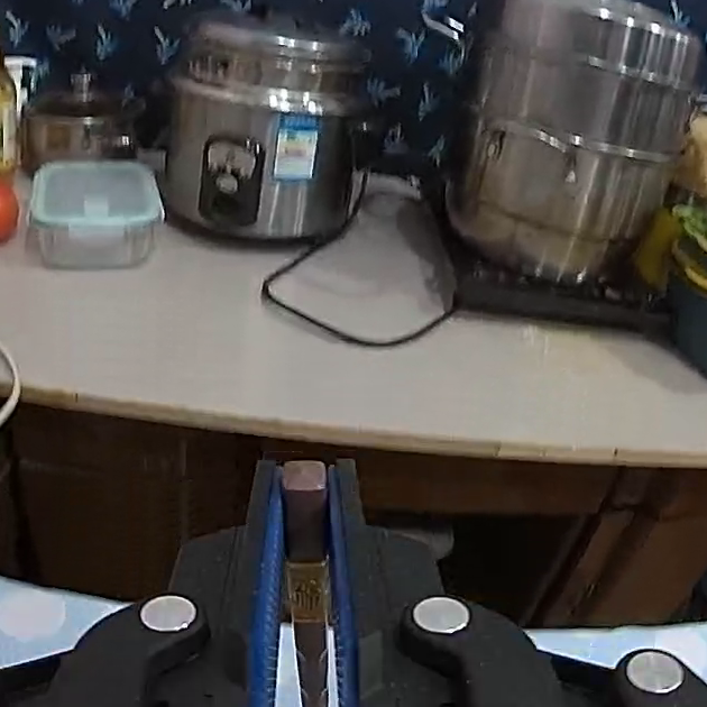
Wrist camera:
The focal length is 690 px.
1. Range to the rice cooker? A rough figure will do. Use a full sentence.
Measured from the camera, the rice cooker is 30 inches away.
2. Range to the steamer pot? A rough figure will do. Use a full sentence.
Measured from the camera, the steamer pot is 26 inches away.
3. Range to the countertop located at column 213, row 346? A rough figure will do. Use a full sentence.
Measured from the camera, the countertop is 25 inches away.
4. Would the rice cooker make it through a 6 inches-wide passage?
no
